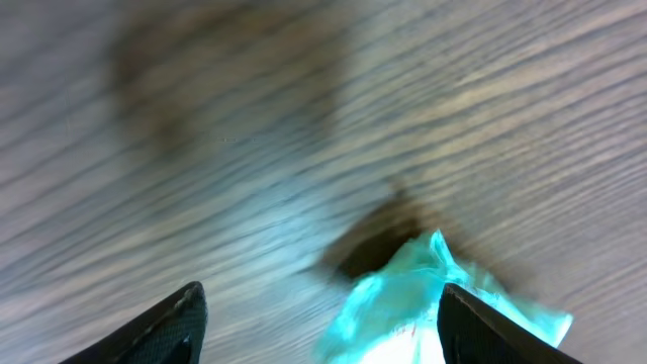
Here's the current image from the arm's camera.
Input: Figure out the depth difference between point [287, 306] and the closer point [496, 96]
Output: Looks like 31 millimeters.
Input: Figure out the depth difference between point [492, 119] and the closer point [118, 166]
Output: Looks like 23 millimeters.
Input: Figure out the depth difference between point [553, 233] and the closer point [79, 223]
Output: Looks like 58 millimeters.
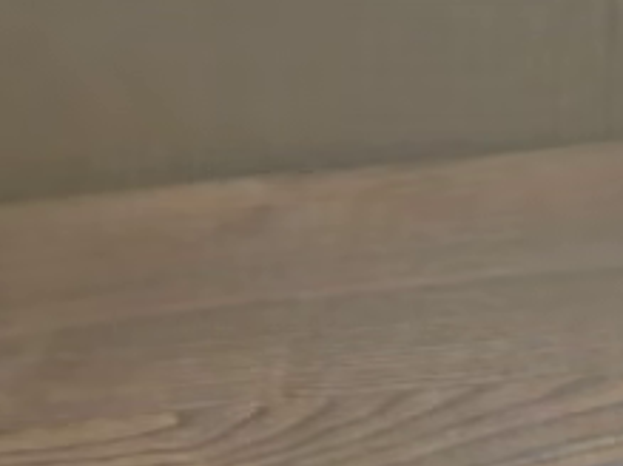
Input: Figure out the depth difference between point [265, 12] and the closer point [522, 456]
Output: Looks like 245 millimeters.
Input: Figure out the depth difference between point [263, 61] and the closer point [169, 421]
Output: Looks like 210 millimeters.
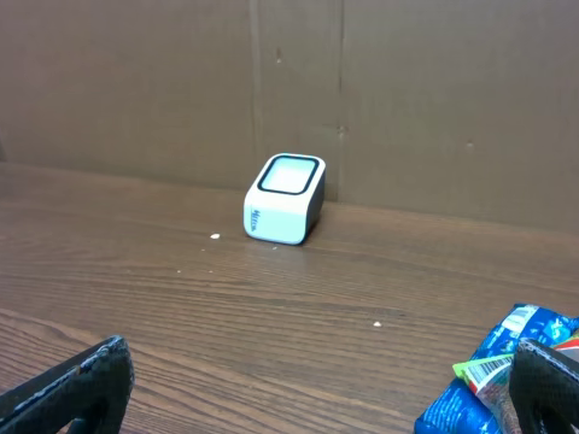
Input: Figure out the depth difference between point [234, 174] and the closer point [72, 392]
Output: Looks like 633 millimeters.
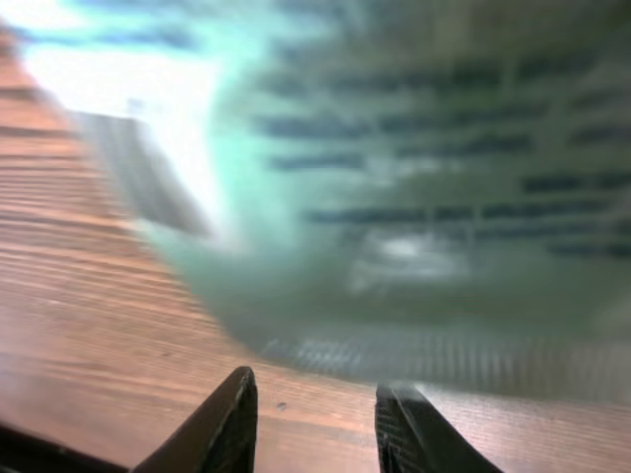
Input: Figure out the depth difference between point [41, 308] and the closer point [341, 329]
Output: Looks like 63 millimeters.
